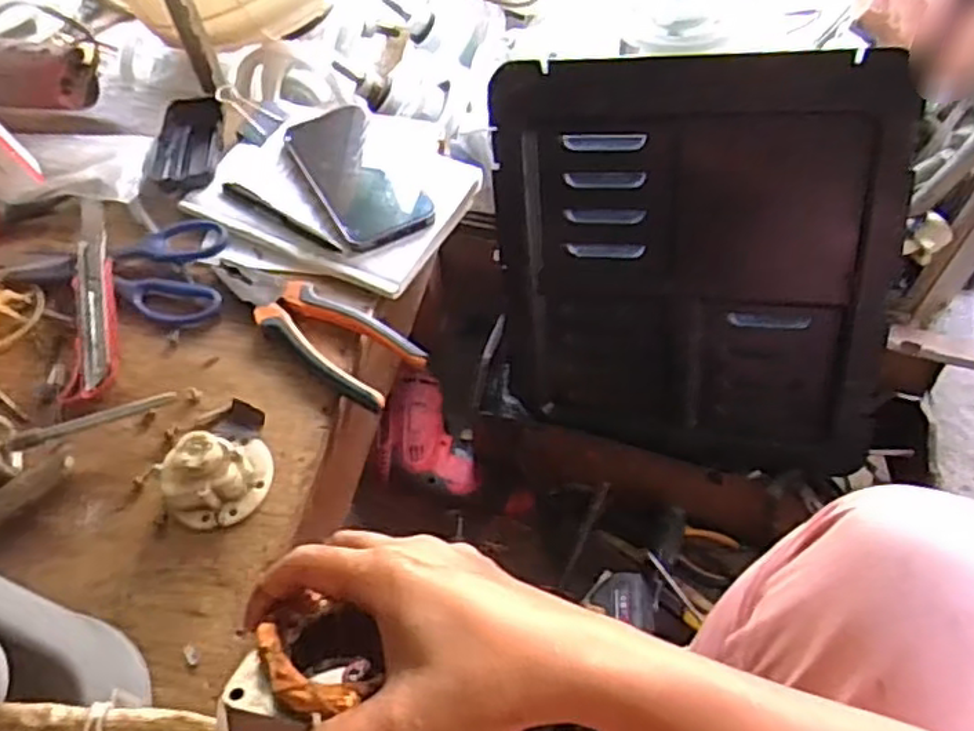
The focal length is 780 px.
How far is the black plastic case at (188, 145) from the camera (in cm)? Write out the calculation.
Edge pixels: (208, 97), (170, 192)
Actual size parallel to the image plane ≈ 9.3 cm
Size in the image = √((208 − 170)² + (192 − 97)²) = 102 px
Depth = focal length × actual size ÷ size in the image = 780 × 9.3 ÷ 102 = 71.1 cm
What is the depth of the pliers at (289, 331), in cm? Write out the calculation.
Edge pixels: (213, 267), (426, 363)
Actual size parallel to the image plane ≈ 17.9 cm
Size in the image = √((426 − 213)² + (363 − 267)²) = 234 px
Depth = focal length × actual size ÷ size in the image = 780 × 17.9 ÷ 234 = 59.7 cm
